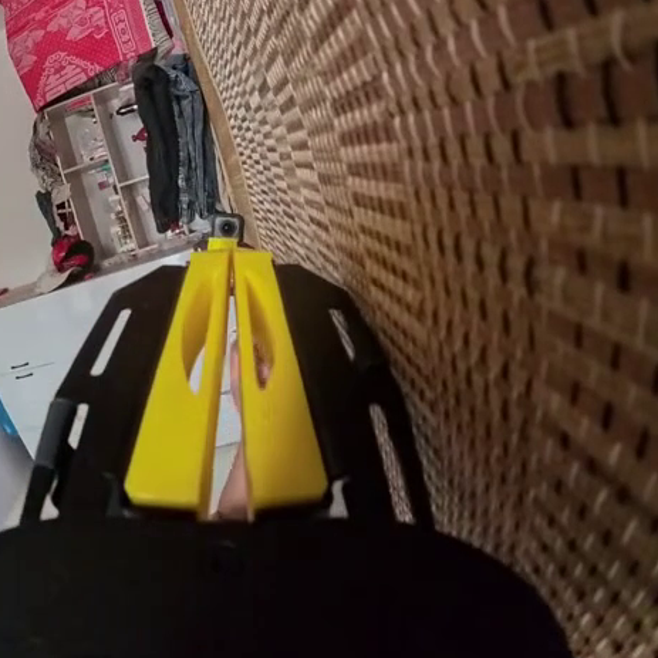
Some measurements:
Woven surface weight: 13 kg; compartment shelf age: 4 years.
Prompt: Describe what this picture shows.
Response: A gripper is held beside a large brown woven surface, with a white unit, a compartment shelf, hanging dark clothes and a red patterned cloth in the background.

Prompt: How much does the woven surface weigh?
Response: 13 kg

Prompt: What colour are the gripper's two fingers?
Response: Bright yellow

Prompt: What's the camera depth reading for the white cabinet at pixel <46, 356>, in feet? A rough figure will do.
Response: 7 ft

Prompt: From the camera's point of view, is the surface at <68, 81> or the surface at <23, 240> farther away?
Response: the surface at <23, 240>

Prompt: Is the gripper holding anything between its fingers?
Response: No, the fingers are nearly closed and nothing can be seen held between them.

Prompt: Compute the norm of the vector from the surface at <68, 81> to the white cabinet at pixel <46, 356>. Give it in feet. A rough figure will do.
Response: 6 ft

